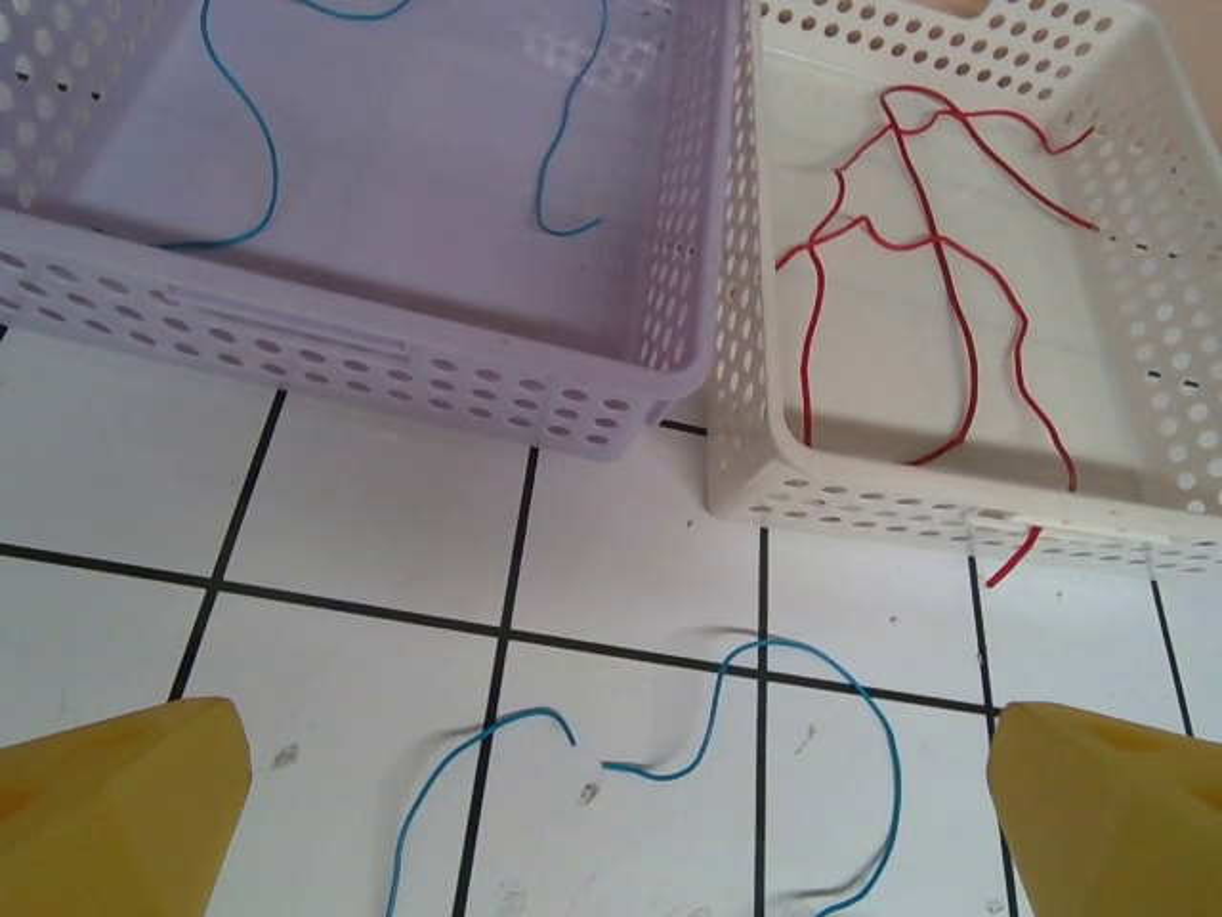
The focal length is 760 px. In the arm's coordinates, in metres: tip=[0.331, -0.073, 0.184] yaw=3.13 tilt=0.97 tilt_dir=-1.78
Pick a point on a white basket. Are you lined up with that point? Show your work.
White basket: pixel (1121, 297)
Spot straight below the gripper: (470, 809)
Gap right in the image ≈ 0.328 m
Gap up in the image ≈ 0.256 m
Image right, in the arm's axes = (cos(yaw), sin(yaw)) = (cos(3.13), sin(3.13)) = (-1.000, 0.012)
Image up, in the arm's axes = (-sin(yaw), cos(yaw)) = (-0.012, -1.000)
Move = gap right × image right + gap up × image up = 0.328 × (-1.000, 0.012) + 0.256 × (-0.012, -1.000) = (-0.331, -0.252) m
Target = tip + move = (0.331, -0.073) + (-0.331, -0.252) = (0.000, -0.325) m
Distance to move = √((-0.331)² + (-0.252)²) = 0.416 m
Lined up (within 0.02 m)? 0.416 ≥ 0.02, so no
